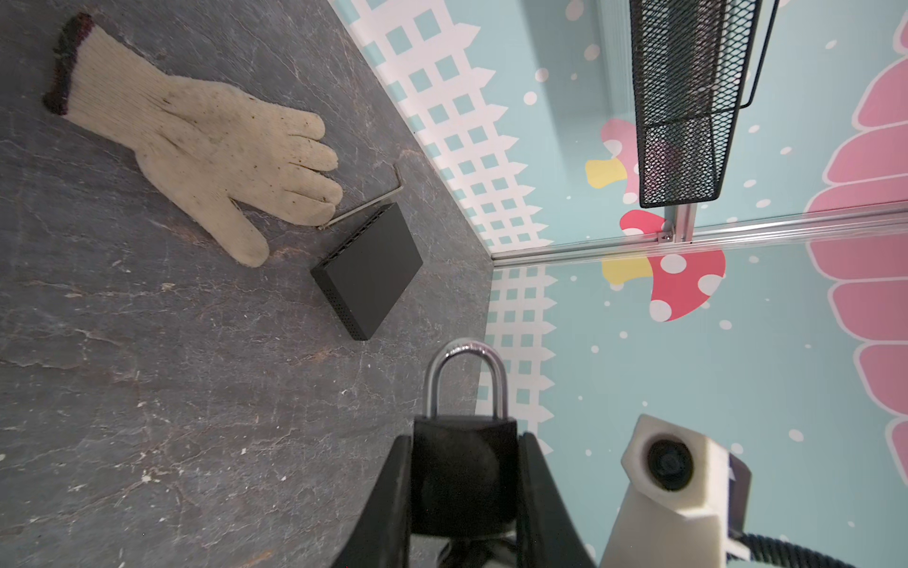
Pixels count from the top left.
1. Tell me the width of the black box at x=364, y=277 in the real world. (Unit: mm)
Looks like 101 millimeters.
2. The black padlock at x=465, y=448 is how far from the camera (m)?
Depth: 0.085 meters.
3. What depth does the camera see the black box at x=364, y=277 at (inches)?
Roughly 15.2 inches.
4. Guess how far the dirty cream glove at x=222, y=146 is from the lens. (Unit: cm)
27.3 centimeters from the camera.
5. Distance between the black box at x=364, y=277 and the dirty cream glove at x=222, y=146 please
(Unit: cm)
My estimate is 17.9 centimeters.
